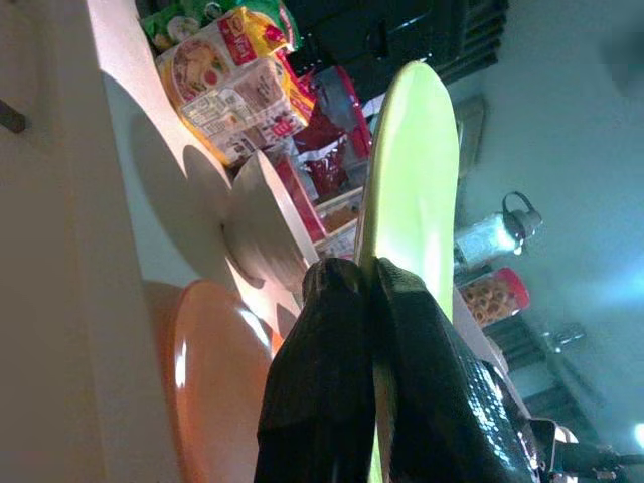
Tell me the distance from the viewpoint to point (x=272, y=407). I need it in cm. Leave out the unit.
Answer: 6.4
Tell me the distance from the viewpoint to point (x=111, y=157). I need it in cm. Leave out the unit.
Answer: 24.6
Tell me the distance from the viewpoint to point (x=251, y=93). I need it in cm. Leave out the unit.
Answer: 42.4
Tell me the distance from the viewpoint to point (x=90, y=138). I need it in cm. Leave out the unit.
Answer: 25.7
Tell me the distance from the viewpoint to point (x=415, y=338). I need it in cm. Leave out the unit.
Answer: 6.5
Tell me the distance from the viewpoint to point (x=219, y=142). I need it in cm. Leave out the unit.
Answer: 47.3
